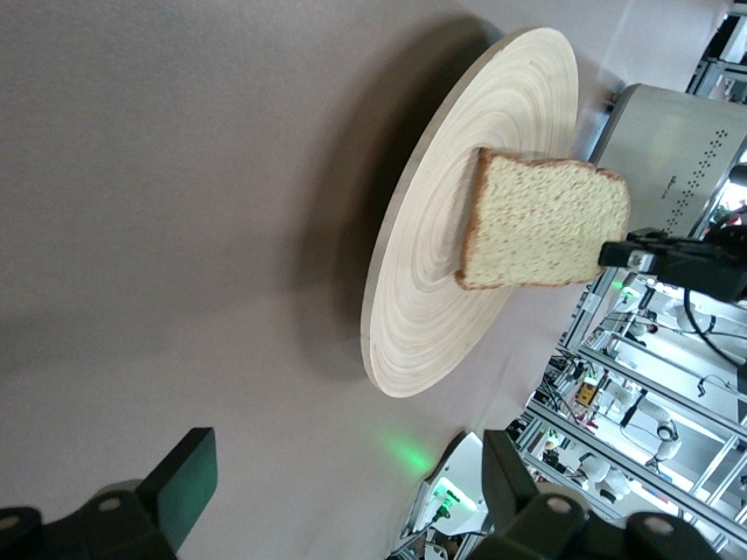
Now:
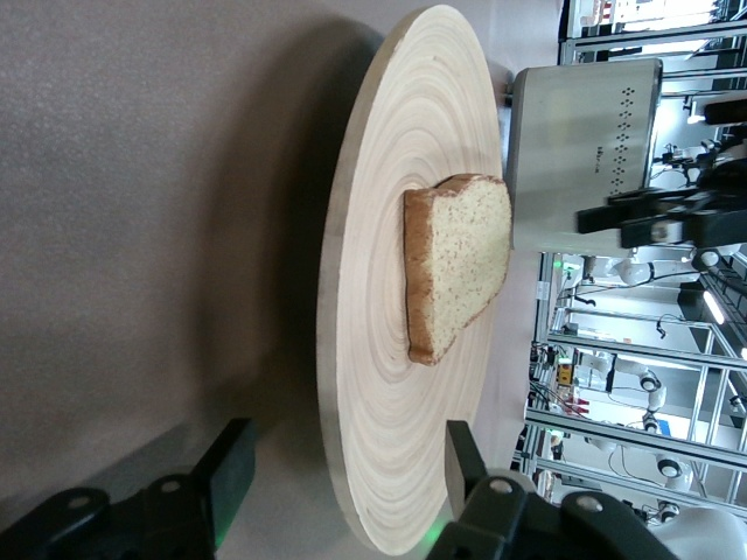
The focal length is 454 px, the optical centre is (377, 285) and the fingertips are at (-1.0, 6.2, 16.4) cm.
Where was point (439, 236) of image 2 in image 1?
[498, 190]
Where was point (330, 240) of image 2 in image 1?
[411, 163]
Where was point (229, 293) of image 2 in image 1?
[340, 177]
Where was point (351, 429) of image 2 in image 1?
[382, 296]
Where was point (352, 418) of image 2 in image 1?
[384, 289]
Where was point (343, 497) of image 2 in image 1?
[364, 325]
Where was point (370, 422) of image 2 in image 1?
[394, 303]
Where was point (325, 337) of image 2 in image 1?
[389, 218]
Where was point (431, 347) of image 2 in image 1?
[465, 272]
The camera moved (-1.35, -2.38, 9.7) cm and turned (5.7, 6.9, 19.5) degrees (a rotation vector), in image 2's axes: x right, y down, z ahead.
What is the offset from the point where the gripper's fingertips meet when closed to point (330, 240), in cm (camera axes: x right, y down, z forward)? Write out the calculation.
Match in image 1: (411, 163)
Lens distortion: small
With the camera's turn undone = (411, 163) rotated by (-5.7, -6.9, -19.5) degrees = (323, 214)
Parallax in y = 214 - 240 = -26 px
Pixels from centre = 214 - 285 = -71 px
Depth = (focal length · move down - pixels from centre · move ahead) / parallax = (454 · (-2.38) - (-71) · 9.7) / (-26) = (-1080.52 - (-688.7)) / (-26) = -391.82 / (-26) = 15.1 cm
Right of the camera = (x - centre x) · depth / focal length = (330 - 377) · 15.1 / 454 = -1.6 cm
Down from the camera = (y - centre y) · depth / focal length = (240 - 285) · 15.1 / 454 = -1.5 cm
From the fingertips = (right, down, depth) - fingertips = (-1.6, -1.5, 15.1) - (-1.0, 6.2, 16.4) = (-0.6, -7.7, -1.3) cm
Would closing now pinch that exact spot? no
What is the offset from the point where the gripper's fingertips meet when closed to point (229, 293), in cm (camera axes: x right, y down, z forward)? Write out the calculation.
Match in image 1: (340, 177)
Lens distortion: small
With the camera's turn undone = (340, 177) rotated by (-5.7, -6.9, -19.5) degrees = (259, 249)
Parallax in y = 249 - 293 = -44 px
Pixels from centre = 249 - 285 = -36 px
Depth = (focal length · move down - pixels from centre · move ahead) / parallax = (454 · (-2.38) - (-36) · 9.7) / (-44) = (-1080.52 - (-349.2)) / (-44) = -731.32 / (-44) = 16.6 cm
Right of the camera = (x - centre x) · depth / focal length = (229 - 377) · 16.6 / 454 = -5.4 cm
Down from the camera = (y - centre y) · depth / focal length = (293 - 285) · 16.6 / 454 = 0.3 cm
From the fingertips = (right, down, depth) - fingertips = (-5.4, 0.3, 16.6) - (-1.0, 6.2, 16.4) = (-4.4, -5.9, 0.2) cm
Would closing now pinch that exact spot? no
